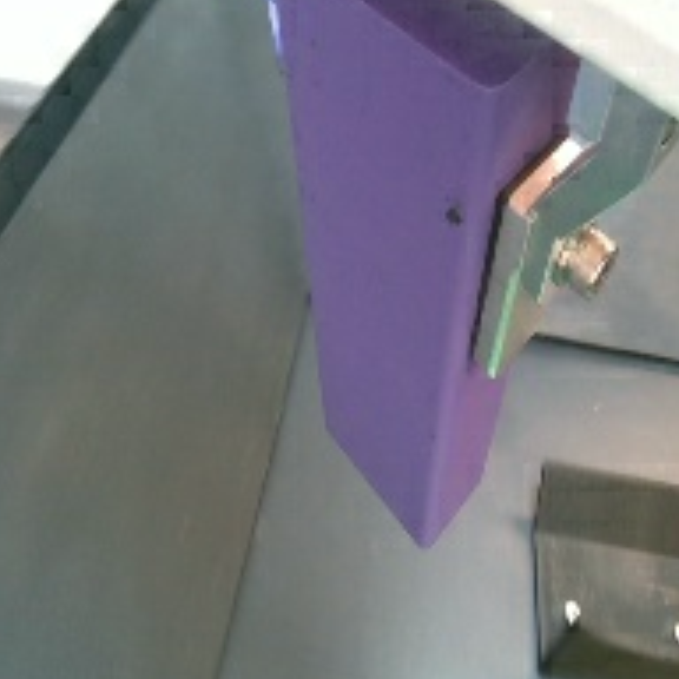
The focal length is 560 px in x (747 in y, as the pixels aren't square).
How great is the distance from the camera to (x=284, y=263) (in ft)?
1.633

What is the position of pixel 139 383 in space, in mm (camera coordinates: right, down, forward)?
(-126, 21, 357)

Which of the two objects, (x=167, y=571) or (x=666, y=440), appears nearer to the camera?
(x=167, y=571)

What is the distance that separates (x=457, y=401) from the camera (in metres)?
0.159

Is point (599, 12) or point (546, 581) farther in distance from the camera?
point (546, 581)

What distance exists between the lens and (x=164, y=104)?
432 millimetres

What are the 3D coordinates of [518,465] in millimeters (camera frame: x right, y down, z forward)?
(143, 75, 435)

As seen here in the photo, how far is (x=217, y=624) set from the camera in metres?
0.359

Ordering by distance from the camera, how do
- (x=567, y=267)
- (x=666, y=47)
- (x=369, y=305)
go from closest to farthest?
(x=666, y=47), (x=567, y=267), (x=369, y=305)

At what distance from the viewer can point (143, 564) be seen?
1.082 feet

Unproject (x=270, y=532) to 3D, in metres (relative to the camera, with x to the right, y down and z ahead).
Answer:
(-0.050, 0.106, 0.406)

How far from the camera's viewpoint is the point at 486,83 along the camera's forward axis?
9.7 cm

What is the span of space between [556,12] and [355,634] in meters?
0.351

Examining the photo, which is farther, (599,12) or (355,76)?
(355,76)

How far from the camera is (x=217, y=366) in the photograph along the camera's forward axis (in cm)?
40.9

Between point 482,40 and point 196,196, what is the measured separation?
0.360m

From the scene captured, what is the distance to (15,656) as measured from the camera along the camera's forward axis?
0.271 metres

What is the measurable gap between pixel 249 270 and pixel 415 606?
23.5 centimetres

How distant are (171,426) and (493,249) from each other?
0.949ft

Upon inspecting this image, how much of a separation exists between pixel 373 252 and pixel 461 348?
3.0cm

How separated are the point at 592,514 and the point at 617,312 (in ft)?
0.520

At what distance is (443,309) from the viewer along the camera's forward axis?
0.438ft

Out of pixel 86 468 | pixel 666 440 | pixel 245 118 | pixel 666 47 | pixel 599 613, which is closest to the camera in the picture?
pixel 666 47
